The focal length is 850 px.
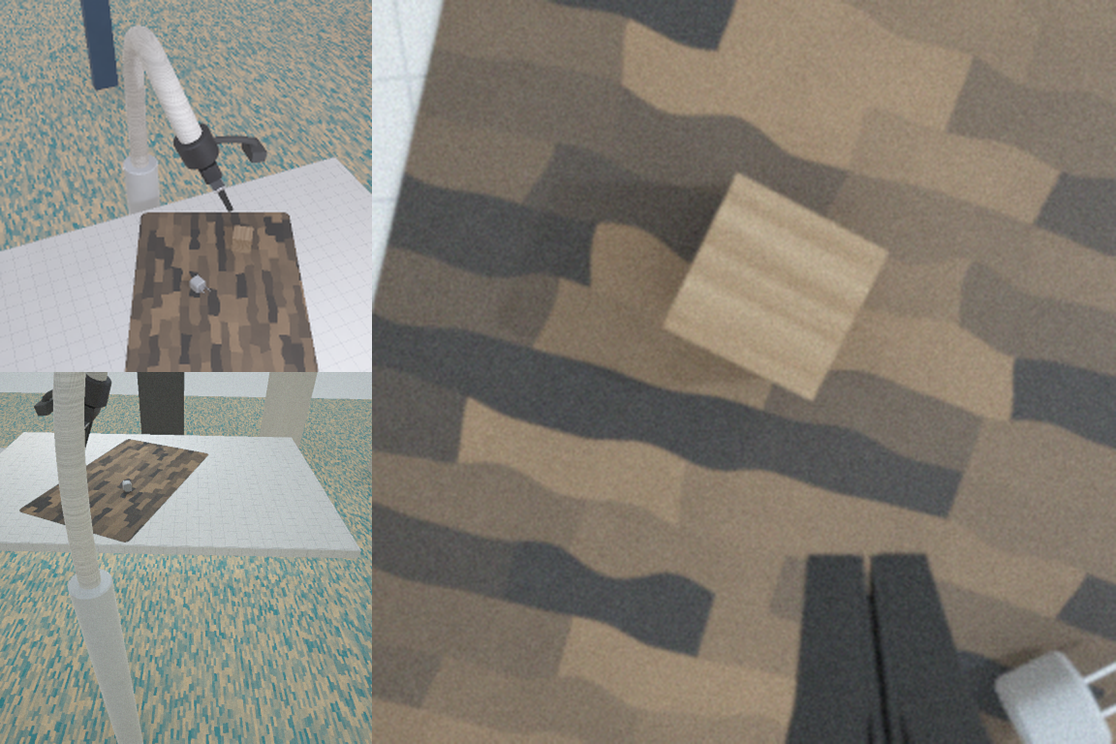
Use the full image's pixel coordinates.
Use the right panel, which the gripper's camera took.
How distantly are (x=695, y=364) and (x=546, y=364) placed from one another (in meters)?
0.043

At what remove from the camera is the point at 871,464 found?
256 mm

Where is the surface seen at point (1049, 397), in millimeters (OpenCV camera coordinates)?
(93, 8, 253)

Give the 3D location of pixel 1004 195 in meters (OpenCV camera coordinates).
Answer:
(0.077, -0.052, 0.244)

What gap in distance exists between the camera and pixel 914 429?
0.255m

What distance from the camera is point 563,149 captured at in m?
0.243

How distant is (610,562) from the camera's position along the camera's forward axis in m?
0.261

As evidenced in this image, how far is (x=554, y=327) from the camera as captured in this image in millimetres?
250

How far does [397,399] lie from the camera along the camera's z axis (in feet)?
0.830

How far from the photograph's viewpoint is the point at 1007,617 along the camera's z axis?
0.866 ft

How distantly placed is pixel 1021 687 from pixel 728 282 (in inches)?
6.01

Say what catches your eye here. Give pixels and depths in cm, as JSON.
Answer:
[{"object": "plug", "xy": [1066, 699], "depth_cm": 24.0}, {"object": "cube", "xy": [773, 288], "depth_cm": 20.7}]

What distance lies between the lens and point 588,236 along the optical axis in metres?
0.246
